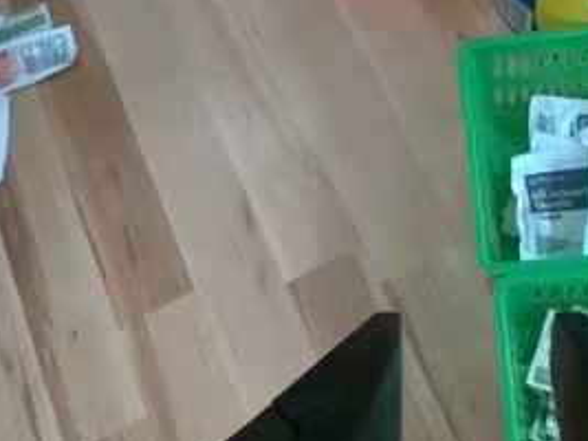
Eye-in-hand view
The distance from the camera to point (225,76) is 42 cm.
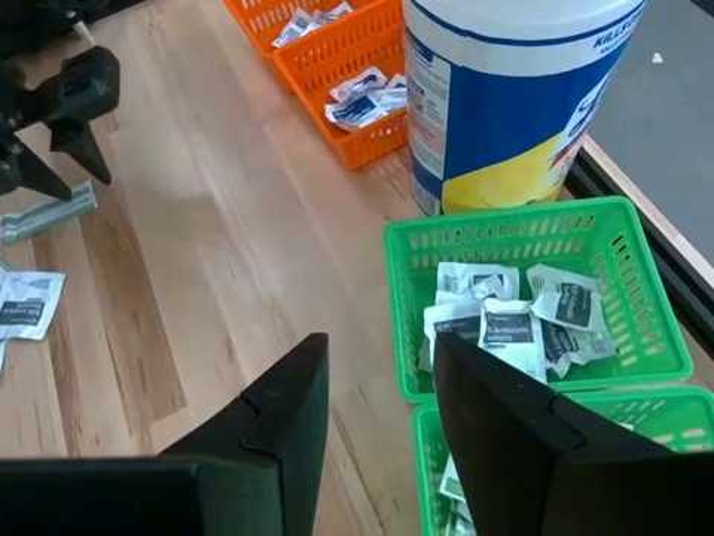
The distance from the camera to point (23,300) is 37 cm.
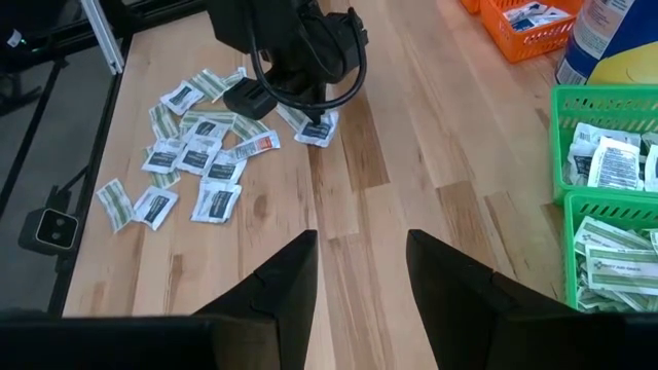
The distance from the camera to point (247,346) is 4 cm.
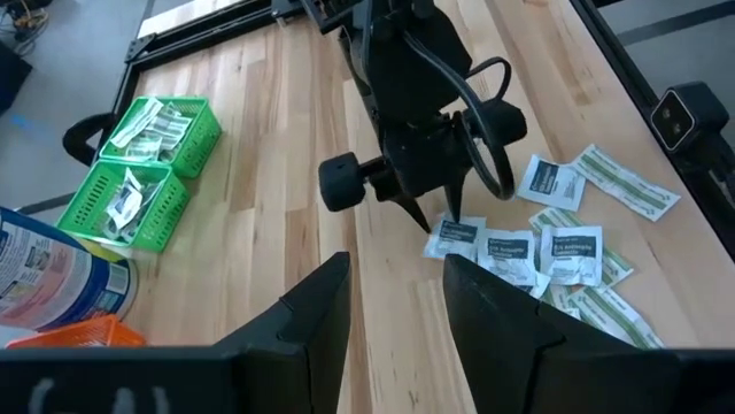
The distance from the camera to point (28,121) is 257 cm.
